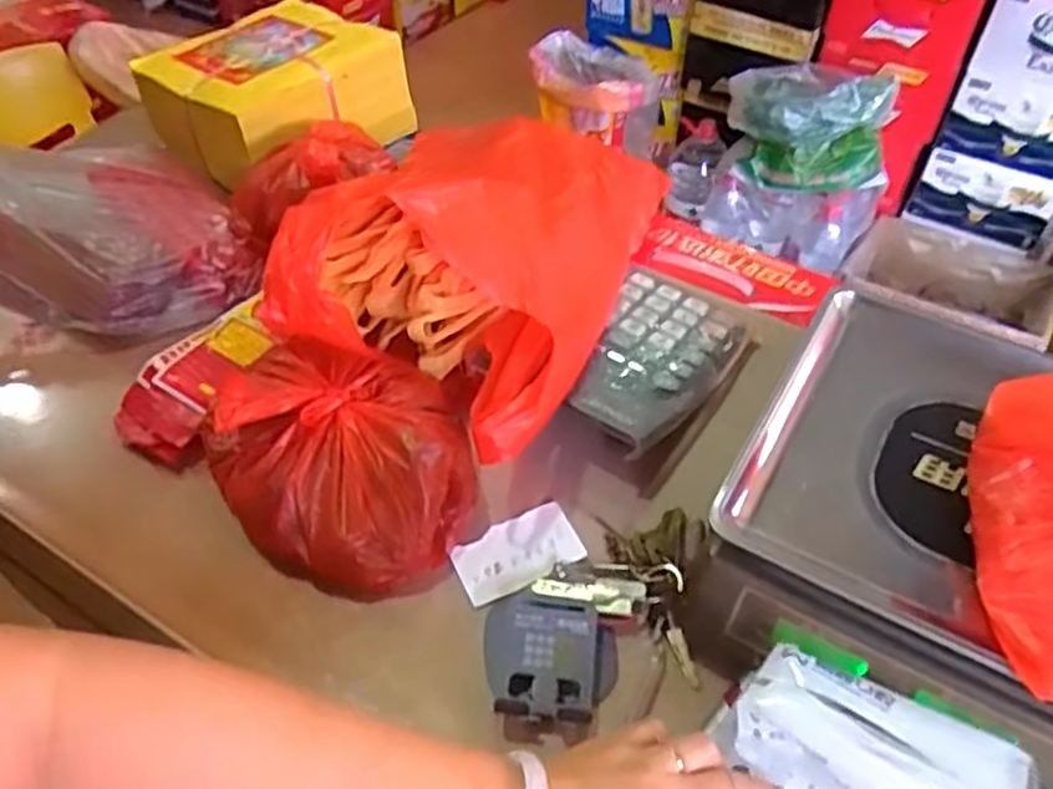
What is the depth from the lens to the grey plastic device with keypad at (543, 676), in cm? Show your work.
Edges: (524, 590), (524, 742)
Actual span across the line of sight ≈ 9.4 cm
Apparent span = 742 - 590 = 152 px
Focal length ≈ 820 px
Depth = focal length * actual span / apparent span = 820 * 9.4 / 152 = 50.7 cm
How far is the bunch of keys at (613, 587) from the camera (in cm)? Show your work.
Edges: (683, 513), (685, 677)
Actual span across the line of sight ≈ 11.1 cm
Apparent span = sqrt((685 - 683)^2 + (677 - 513)^2) = 164 px
Depth = focal length * actual span / apparent span = 820 * 11.1 / 164 = 55.5 cm
